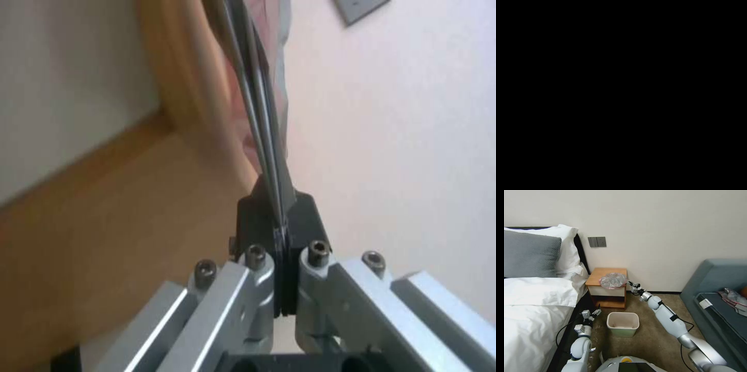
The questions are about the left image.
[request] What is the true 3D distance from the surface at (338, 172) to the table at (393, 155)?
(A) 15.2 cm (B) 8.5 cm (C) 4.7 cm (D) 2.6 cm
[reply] (B) 8.5 cm
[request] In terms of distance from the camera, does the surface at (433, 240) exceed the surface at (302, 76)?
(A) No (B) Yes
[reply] (A) No
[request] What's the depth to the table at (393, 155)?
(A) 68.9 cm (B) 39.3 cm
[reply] (B) 39.3 cm
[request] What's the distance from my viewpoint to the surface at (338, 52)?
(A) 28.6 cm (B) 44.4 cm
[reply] (B) 44.4 cm
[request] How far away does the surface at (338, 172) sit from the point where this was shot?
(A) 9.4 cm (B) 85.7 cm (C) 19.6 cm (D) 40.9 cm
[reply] (D) 40.9 cm
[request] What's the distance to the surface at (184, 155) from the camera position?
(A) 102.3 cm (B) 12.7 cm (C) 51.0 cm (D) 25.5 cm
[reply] (B) 12.7 cm
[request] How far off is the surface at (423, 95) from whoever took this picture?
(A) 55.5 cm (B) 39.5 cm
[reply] (B) 39.5 cm
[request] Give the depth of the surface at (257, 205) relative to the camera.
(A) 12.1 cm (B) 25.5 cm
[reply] (A) 12.1 cm
